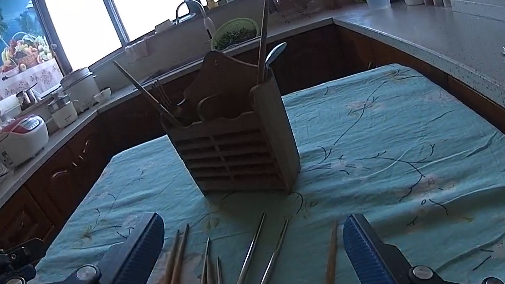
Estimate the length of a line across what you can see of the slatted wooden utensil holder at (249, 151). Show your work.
Real size ≈ 14.6 cm
Edges: (189, 172), (290, 125)
Size in pixels = sqrt((290 - 189)^2 + (172 - 125)^2) = 111 px
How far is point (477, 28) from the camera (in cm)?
42.9
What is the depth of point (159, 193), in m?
0.43
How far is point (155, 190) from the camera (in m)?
0.44
